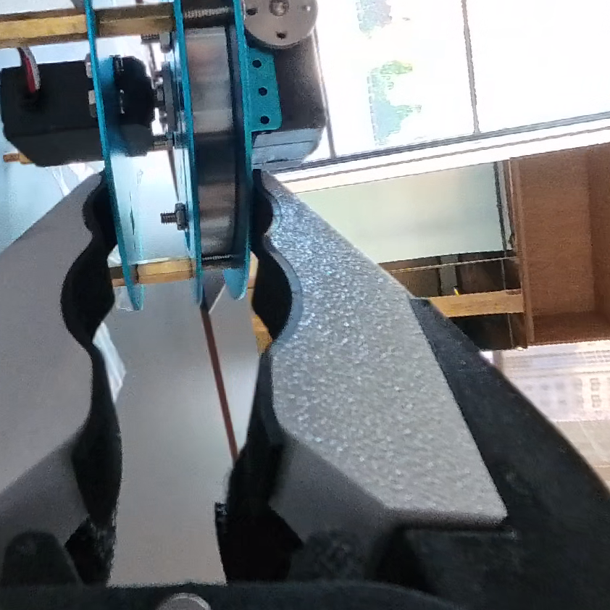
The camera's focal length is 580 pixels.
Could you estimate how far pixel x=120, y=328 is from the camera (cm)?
I'd estimate 31.2 centimetres.
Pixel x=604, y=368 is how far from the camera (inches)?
It's about 145.9 inches away.
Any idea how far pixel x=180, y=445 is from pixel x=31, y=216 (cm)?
Looks like 20.6 centimetres.
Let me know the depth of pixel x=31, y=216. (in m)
That's 0.232 metres.
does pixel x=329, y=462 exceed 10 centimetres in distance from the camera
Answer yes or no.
No
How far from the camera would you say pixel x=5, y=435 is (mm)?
Maybe 69 millimetres.
